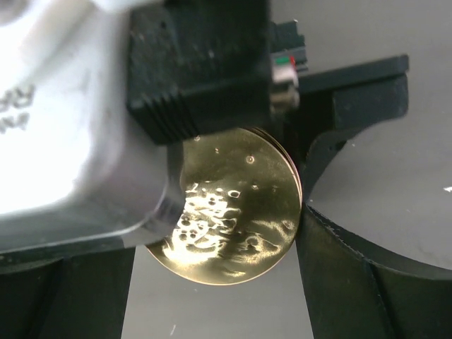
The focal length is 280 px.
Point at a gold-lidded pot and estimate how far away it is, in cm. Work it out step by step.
Position in the image: (234, 231)
Edges: (206, 283), (260, 130)
Size in the image = √((260 − 206)² + (283 − 130)²) = 162 px
Actual size ≈ 7.7 cm
Distance = focal length × actual size / size in the image = 280 × 7.7 / 162 = 13.3 cm
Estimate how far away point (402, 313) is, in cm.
6.0
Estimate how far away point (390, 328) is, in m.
0.066
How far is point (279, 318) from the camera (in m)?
0.211
